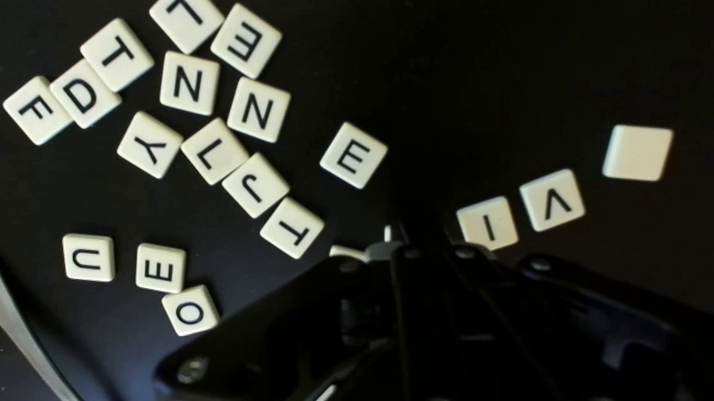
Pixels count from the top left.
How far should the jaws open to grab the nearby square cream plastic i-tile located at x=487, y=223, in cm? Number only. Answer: 2.0
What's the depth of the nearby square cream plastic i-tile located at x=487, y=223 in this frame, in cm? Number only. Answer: 17.4
